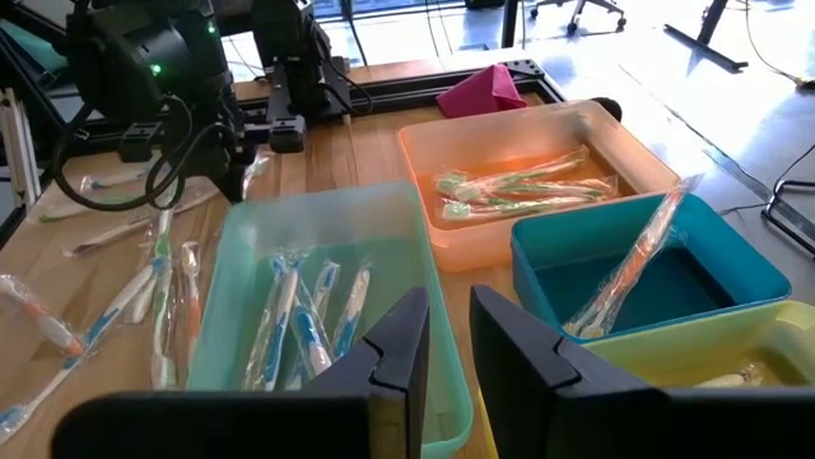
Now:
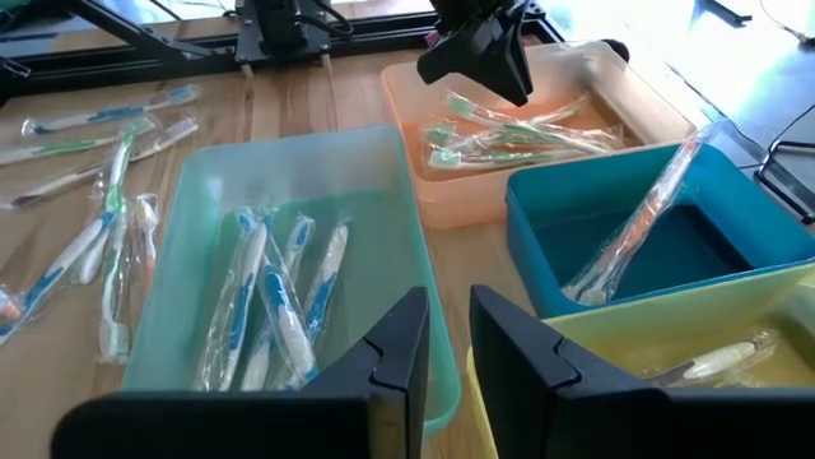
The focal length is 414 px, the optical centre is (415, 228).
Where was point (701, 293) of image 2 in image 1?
[685, 328]
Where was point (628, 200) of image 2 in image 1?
[622, 244]
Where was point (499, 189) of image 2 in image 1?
[505, 235]
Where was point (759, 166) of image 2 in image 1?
[766, 205]
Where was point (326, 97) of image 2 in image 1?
[348, 154]
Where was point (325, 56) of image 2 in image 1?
[346, 117]
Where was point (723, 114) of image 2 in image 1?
[727, 155]
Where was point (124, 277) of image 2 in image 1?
[171, 316]
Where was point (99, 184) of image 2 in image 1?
[149, 233]
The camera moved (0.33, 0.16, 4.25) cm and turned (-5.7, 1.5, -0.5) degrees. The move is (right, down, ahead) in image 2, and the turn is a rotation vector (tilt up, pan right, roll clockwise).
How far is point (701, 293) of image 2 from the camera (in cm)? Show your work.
Match in image 1: (685, 328)
Lens distortion: small
Corrected for the turn = (685, 328) rotated by (5.7, -1.5, 0.5) degrees = (664, 286)
Disparity in x = 664 − 701 = -37 px
Pixels from centre = 664 − 415 = 249 px
Depth = (focal length × move right − pixels from centre × move ahead) ÷ disparity = (414 × 0.33 − 249 × 4.25) ÷ (-37) = (136.62 − 1058.25) ÷ (-37) = -921.63 ÷ (-37) = 24.9 cm
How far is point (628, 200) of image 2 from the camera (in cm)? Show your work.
Match in image 1: (622, 244)
Lens distortion: small
Corrected for the turn = (622, 244) rotated by (5.7, -1.5, 0.5) degrees = (609, 205)
Disparity in x = 609 − 628 = -19 px
Pixels from centre = 609 − 415 = 194 px
Depth = (focal length × move right − pixels from centre × move ahead) ÷ disparity = (414 × 0.33 − 194 × 4.25) ÷ (-19) = (136.62 − 824.5) ÷ (-19) = -687.88 ÷ (-19) = 36.2 cm
